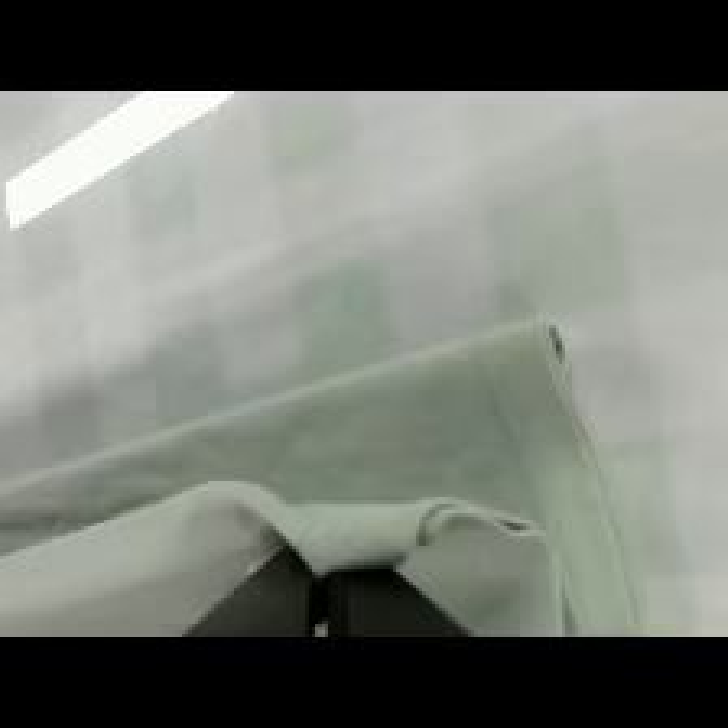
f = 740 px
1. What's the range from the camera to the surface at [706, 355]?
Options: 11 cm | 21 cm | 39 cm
21 cm
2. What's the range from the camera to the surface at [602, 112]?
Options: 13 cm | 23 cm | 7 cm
23 cm
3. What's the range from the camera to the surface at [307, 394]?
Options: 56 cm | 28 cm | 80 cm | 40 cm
28 cm
